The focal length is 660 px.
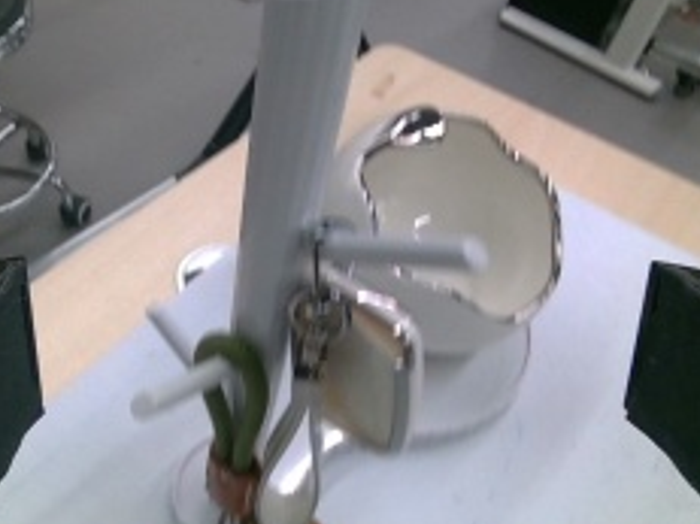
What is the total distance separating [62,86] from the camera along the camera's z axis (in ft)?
4.971

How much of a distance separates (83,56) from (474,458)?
5.235 feet

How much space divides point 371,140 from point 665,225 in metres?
0.319

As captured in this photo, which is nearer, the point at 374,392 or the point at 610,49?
the point at 374,392

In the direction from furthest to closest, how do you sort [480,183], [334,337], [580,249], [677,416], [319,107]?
[580,249]
[480,183]
[334,337]
[319,107]
[677,416]

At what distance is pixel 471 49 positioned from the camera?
6.497 ft

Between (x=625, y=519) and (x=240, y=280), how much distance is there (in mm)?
267

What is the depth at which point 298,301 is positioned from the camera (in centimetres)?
18.0

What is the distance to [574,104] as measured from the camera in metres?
1.865

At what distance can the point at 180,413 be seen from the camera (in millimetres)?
335

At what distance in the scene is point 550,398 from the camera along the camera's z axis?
15.31 inches

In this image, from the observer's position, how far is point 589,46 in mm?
2023

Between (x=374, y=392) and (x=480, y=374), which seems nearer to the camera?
(x=374, y=392)

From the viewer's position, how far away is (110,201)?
51.16 inches

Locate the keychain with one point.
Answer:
(292, 498)

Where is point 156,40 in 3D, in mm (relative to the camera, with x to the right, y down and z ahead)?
(-522, -595, 1709)

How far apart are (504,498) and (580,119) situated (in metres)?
1.641

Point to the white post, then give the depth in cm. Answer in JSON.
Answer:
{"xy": [301, 165], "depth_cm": 14.6}

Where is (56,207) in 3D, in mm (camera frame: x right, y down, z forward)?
(-578, -107, 1231)
